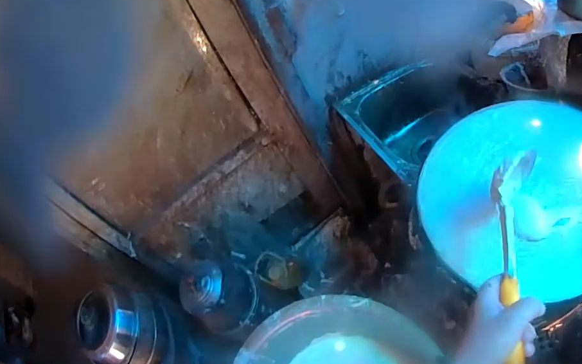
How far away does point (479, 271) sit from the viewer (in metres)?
0.507

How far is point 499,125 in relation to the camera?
595mm

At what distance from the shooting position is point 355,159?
1.291 metres

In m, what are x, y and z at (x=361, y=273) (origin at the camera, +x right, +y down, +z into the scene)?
(0.251, 0.336, 1.410)

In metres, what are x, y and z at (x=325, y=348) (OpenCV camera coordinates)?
(0.060, 0.380, 0.861)

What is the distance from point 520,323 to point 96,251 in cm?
126.1

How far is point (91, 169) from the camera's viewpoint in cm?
98.6

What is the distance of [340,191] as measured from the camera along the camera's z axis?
4.461ft

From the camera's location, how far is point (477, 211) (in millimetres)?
552

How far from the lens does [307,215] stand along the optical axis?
152.0 centimetres

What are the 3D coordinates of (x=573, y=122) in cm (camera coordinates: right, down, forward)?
(47.0, -11.0, 54.3)

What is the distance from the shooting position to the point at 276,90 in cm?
107.8

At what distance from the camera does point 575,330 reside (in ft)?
2.348
